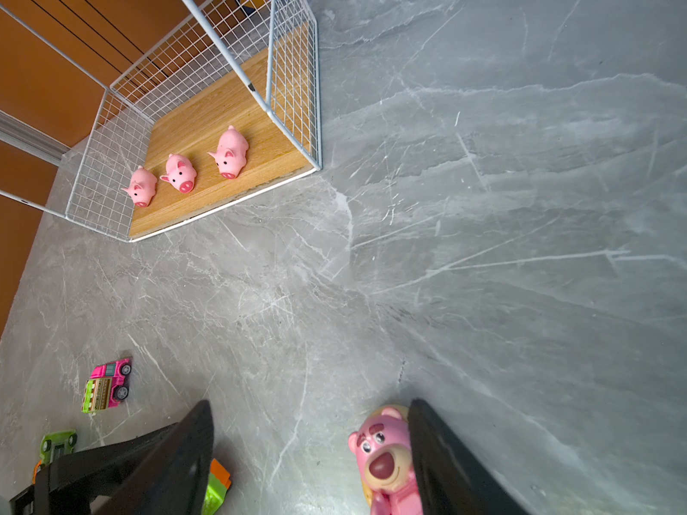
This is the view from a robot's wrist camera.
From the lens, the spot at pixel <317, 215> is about 25.9 cm away.
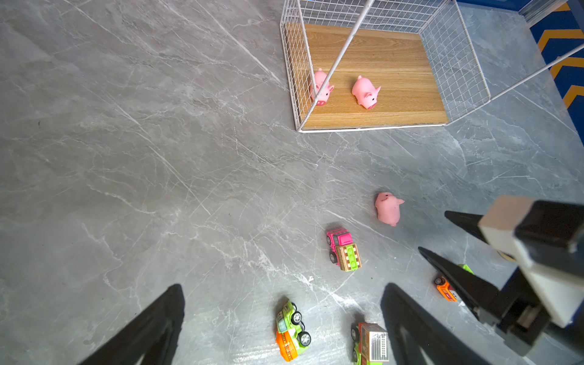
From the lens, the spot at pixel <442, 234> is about 33.8 cm away.
